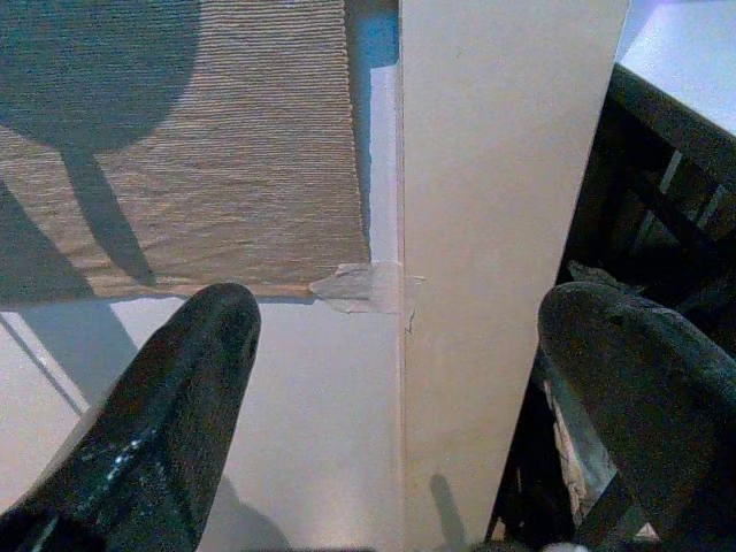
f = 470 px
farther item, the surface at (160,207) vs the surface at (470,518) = surface at (470,518)
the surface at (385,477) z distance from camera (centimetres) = 48.4
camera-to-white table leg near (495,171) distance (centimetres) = 24.2
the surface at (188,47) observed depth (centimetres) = 20.3
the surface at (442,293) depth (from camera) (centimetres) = 29.9
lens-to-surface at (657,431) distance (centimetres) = 7.2
